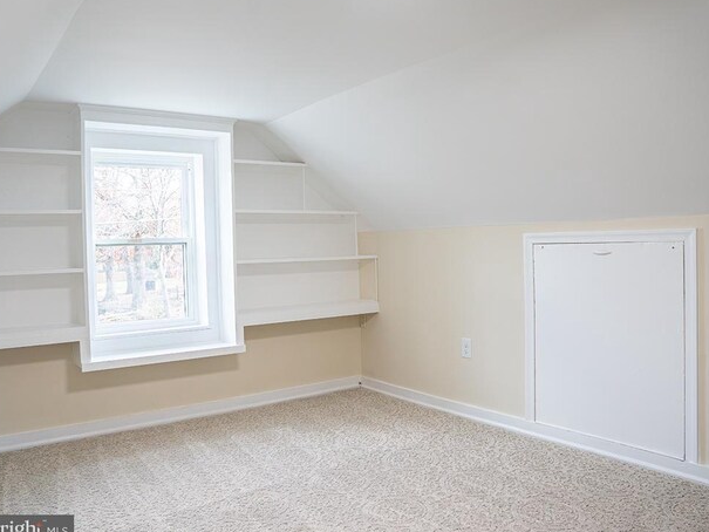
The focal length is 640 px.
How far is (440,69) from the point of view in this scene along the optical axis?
2888 millimetres

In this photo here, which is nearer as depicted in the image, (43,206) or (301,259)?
(43,206)

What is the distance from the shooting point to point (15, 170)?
3597mm

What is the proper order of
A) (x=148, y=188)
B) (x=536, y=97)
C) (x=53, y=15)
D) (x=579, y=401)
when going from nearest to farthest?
(x=53, y=15) < (x=536, y=97) < (x=579, y=401) < (x=148, y=188)

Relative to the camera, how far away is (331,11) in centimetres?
224

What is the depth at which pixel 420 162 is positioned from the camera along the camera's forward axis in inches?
145

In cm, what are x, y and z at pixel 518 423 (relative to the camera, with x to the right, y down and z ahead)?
(95, 91, 370)

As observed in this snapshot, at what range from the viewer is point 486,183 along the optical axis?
3497mm

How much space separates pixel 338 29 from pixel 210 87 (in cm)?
107

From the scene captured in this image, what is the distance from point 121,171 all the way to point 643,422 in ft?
10.9

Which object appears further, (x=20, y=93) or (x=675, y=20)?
(x=20, y=93)

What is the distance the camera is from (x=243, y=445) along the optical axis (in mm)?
3563

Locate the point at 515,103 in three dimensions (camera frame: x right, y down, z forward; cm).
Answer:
(72, -73, 287)

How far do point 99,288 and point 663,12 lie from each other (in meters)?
3.37

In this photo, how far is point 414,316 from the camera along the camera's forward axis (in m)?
4.47

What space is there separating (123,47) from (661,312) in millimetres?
2660

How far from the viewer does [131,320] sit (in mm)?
4113

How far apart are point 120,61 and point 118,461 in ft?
6.60

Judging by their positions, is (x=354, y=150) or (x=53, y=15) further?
(x=354, y=150)

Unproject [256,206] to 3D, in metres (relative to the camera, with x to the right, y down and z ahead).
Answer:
(-0.69, -0.42, 4.49)

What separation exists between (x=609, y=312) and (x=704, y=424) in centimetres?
66

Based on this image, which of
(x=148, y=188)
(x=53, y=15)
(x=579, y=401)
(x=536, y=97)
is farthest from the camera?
(x=148, y=188)

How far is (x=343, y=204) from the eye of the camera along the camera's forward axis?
4796 mm
